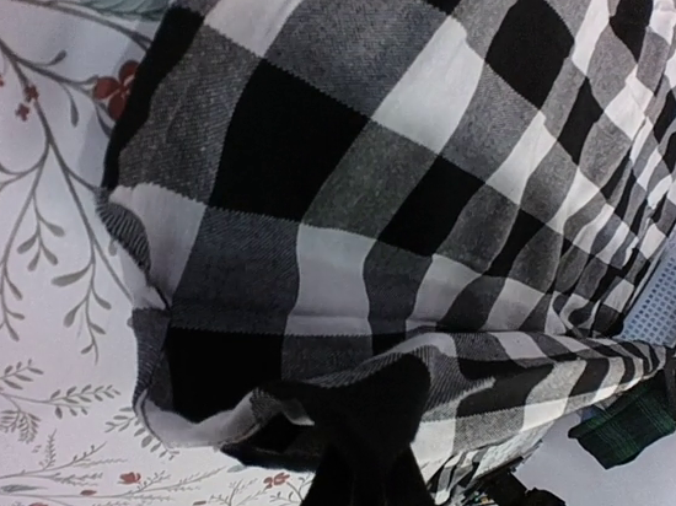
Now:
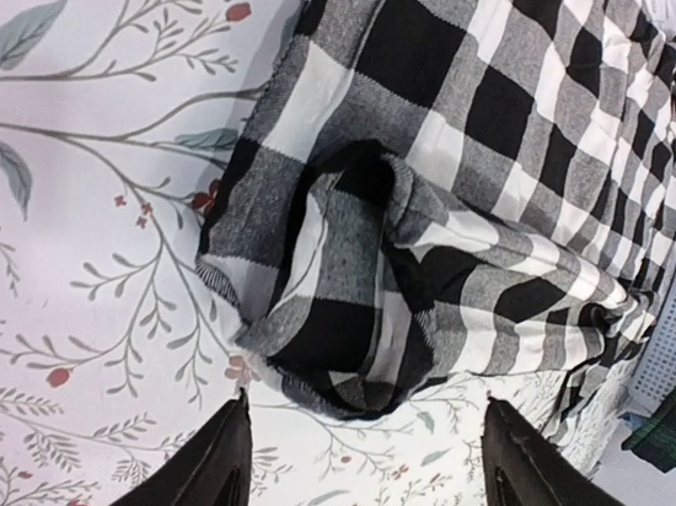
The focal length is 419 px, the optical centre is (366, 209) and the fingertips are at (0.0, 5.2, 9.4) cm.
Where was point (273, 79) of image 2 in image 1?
out of view
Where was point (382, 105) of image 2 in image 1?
out of view
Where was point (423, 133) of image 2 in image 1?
[434, 44]
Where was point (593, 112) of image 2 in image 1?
[628, 76]
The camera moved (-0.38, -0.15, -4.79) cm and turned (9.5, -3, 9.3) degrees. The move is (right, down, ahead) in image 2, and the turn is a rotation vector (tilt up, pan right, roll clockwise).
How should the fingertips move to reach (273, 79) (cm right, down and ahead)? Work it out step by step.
Same point in image 1: out of view, so can't triangulate
Depth ≈ 13.3 cm
Right of the camera ≈ -3.1 cm
Down from the camera ≈ -4.3 cm
Offset = (right, down, depth) - fingertips = (-3.1, -4.3, 13.3) - (0.0, 5.2, 9.4) = (-3.1, -9.5, 3.9) cm
Is that point where the fingertips would close? no
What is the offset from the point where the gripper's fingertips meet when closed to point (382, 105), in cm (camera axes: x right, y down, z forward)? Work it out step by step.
Same point in image 1: out of view, so can't triangulate
Depth ≈ 16.1 cm
Right of the camera = (x - centre x) * depth / focal length = (382 - 366) * 16.1 / 419 = 0.6 cm
Down from the camera = (y - centre y) * depth / focal length = (105 - 209) * 16.1 / 419 = -4.0 cm
Offset = (right, down, depth) - fingertips = (0.6, -4.0, 16.1) - (0.0, 5.2, 9.4) = (0.6, -9.2, 6.7) cm
Is that point where the fingertips would close? no
